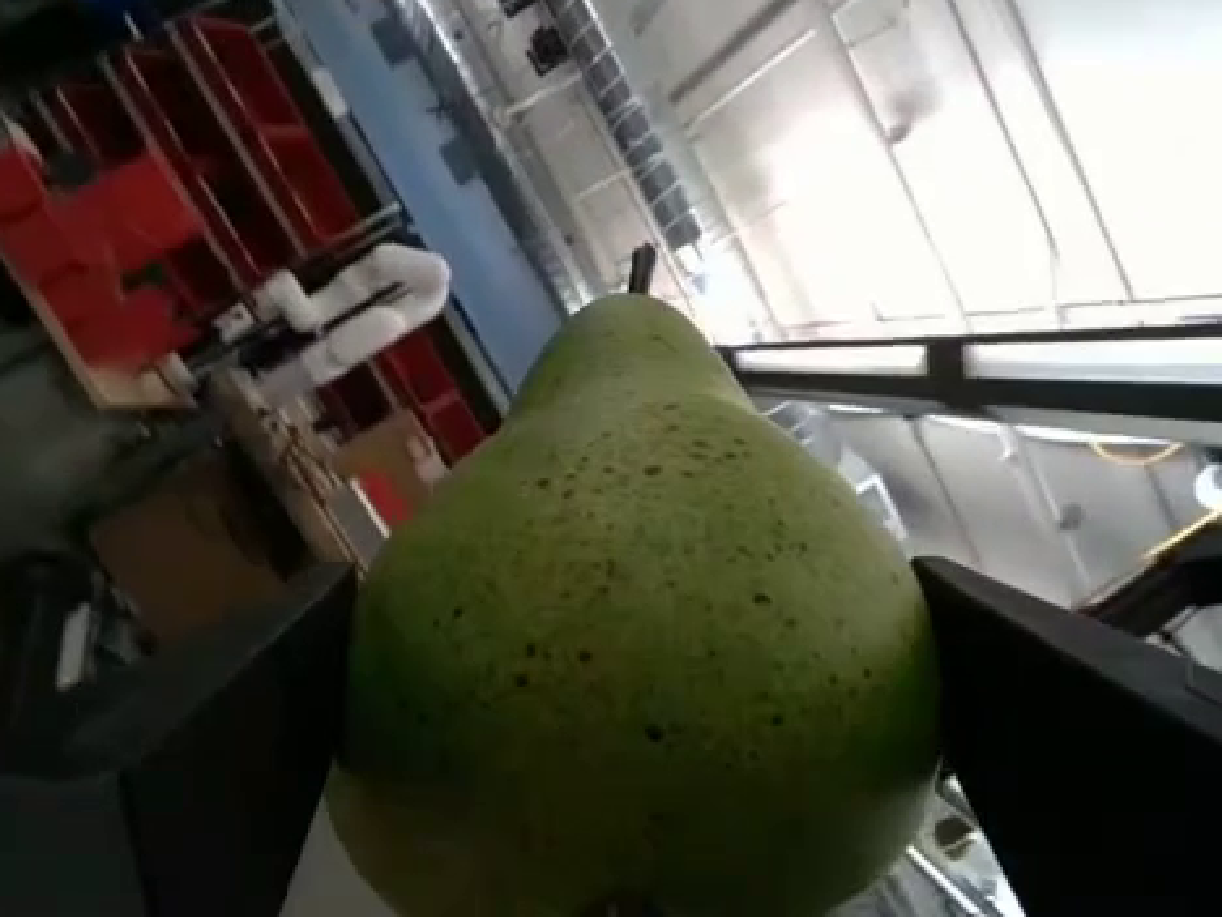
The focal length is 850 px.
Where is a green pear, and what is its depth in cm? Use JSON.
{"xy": [643, 706], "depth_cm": 8.0}
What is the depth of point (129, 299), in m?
1.97
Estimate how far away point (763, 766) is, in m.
0.08
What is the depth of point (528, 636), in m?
0.08
